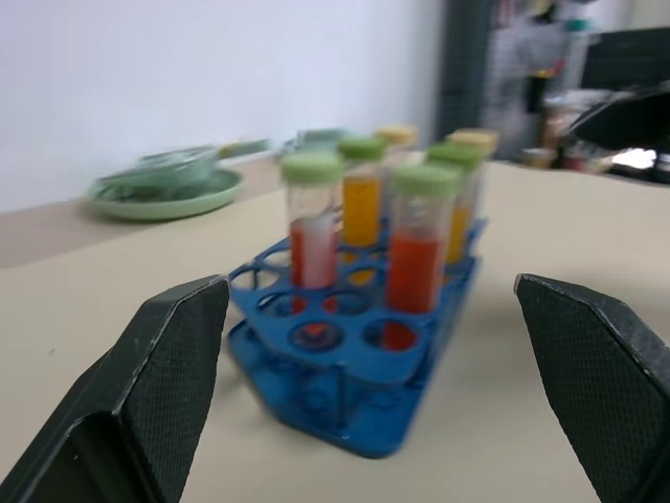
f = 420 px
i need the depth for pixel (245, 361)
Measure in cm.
roughly 24.7 centimeters
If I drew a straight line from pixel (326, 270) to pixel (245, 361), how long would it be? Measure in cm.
roughly 7.2 centimeters
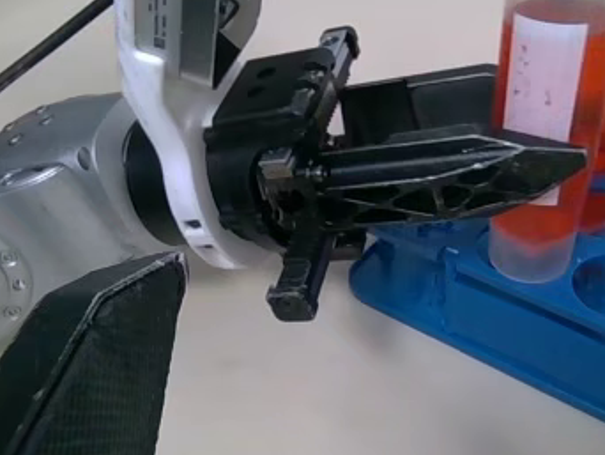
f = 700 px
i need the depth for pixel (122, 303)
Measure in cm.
roughly 8.1 centimeters
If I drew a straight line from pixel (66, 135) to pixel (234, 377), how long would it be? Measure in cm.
roughly 10.4 centimeters
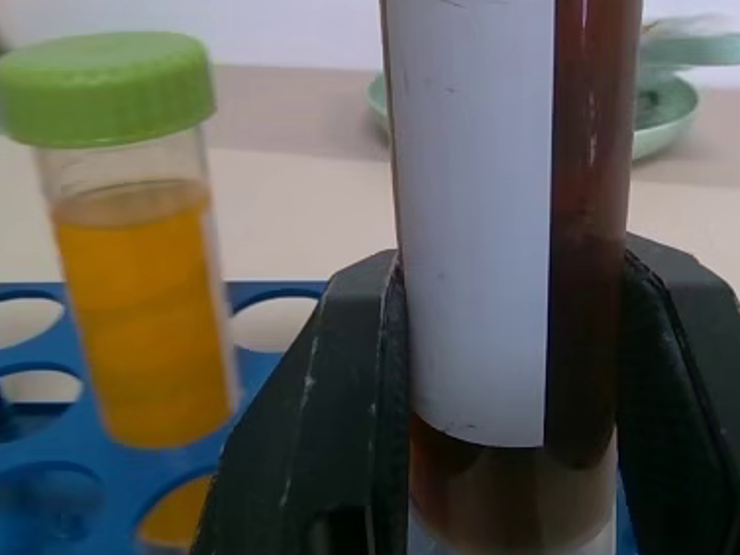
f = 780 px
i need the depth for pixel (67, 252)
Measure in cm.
roughly 13.8 centimeters
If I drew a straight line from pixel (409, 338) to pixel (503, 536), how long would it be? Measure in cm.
roughly 2.6 centimeters
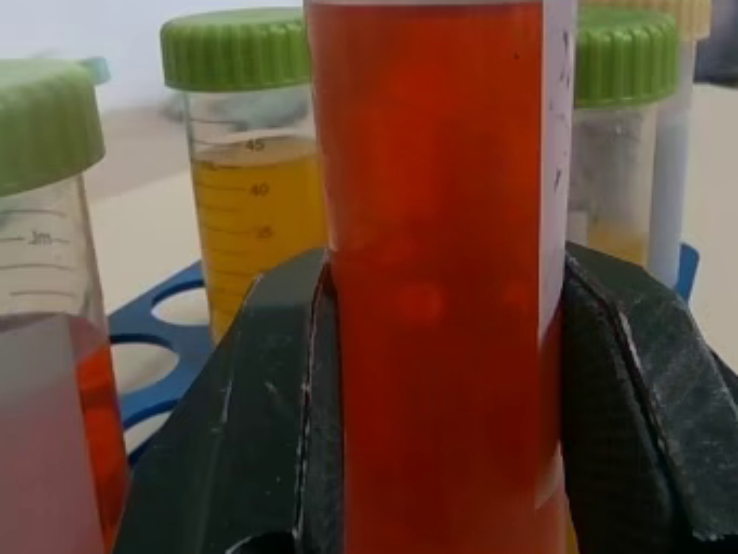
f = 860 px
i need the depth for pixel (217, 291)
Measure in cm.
roughly 18.3 centimeters
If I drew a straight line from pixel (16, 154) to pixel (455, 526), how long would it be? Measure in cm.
roughly 6.6 centimeters
